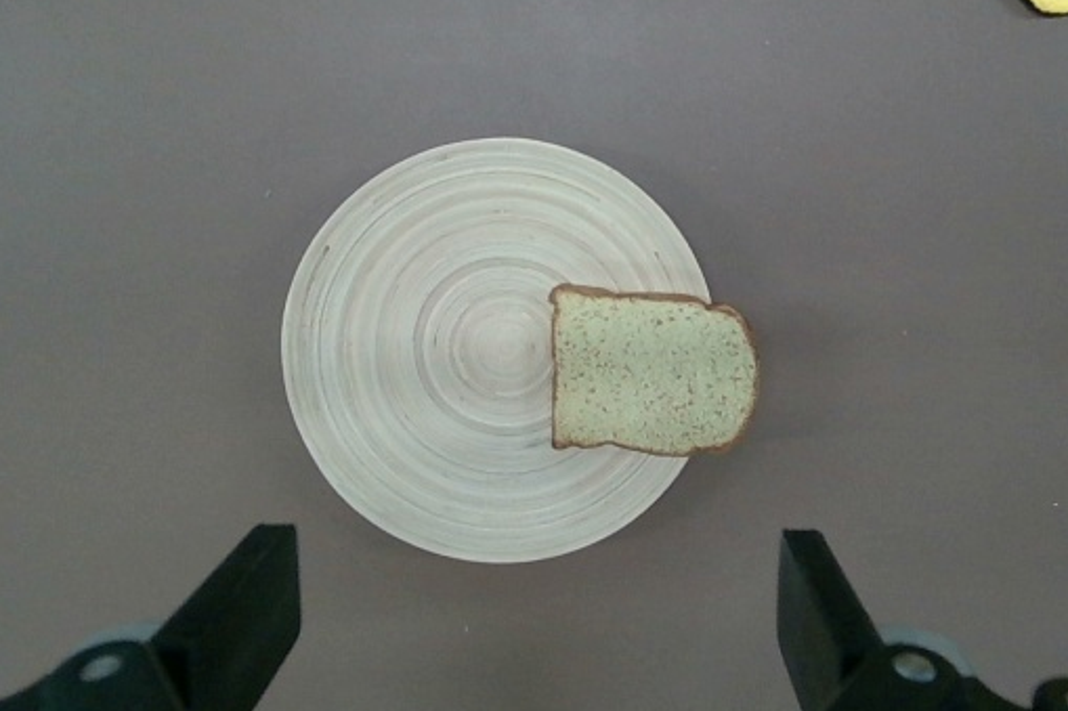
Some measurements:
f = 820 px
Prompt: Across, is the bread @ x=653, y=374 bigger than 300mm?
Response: Nope

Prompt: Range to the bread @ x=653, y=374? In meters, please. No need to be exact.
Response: Estimated at 0.55m.

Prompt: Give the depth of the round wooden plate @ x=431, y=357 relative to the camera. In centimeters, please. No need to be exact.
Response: 58cm.

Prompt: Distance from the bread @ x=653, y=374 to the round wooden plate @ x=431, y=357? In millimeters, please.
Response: Straight line: 161mm.

